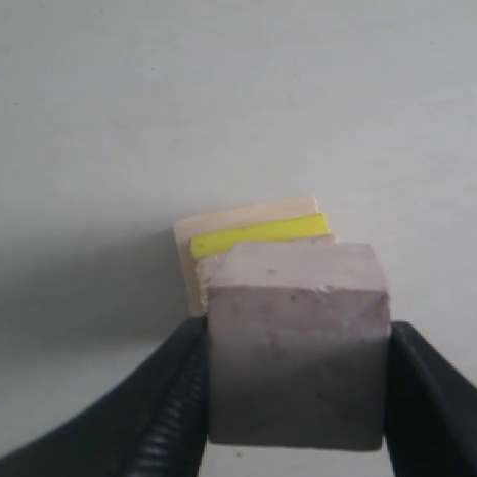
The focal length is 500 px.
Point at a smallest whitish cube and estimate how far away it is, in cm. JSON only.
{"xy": [300, 311], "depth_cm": 10.5}
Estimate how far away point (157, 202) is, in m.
0.350
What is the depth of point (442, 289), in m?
0.374
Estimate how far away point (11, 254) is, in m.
0.337
